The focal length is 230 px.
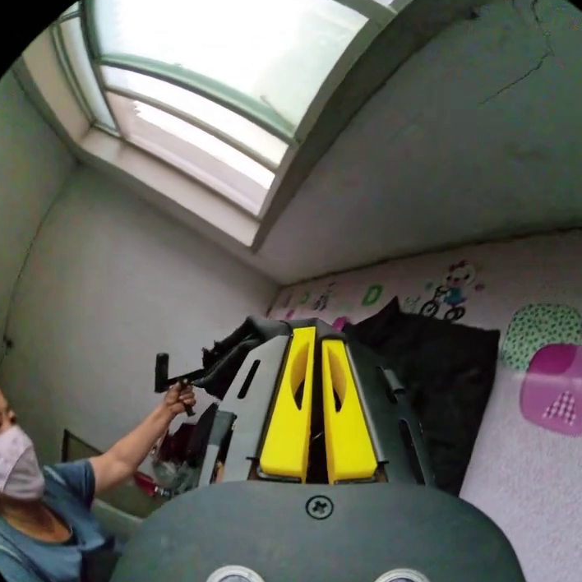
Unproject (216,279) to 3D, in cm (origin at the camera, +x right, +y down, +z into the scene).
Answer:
(-60.1, -10.6, 183.8)

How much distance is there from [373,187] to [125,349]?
204.9 centimetres

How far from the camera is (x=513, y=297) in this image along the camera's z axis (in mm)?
291

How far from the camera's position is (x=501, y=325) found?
0.950ft

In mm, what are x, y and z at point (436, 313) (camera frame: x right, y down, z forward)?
(320, 42, 446)

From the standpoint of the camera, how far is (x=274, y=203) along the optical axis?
0.799m

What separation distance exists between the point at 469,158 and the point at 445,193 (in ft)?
0.355

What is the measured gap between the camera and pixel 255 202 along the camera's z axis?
1408mm

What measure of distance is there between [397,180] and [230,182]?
3.935 ft

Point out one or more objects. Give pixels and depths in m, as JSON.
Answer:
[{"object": "jacket", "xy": [442, 377], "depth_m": 0.281}]

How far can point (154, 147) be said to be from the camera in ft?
4.186

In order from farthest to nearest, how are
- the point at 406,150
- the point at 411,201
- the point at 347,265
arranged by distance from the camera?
the point at 347,265 → the point at 411,201 → the point at 406,150

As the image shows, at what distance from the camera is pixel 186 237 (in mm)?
1776

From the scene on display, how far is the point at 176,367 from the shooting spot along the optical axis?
1.727 m

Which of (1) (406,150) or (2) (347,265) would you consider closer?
(1) (406,150)

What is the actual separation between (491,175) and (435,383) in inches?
14.99

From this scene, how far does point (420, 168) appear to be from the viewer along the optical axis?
385 millimetres

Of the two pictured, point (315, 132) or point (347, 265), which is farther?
point (347, 265)
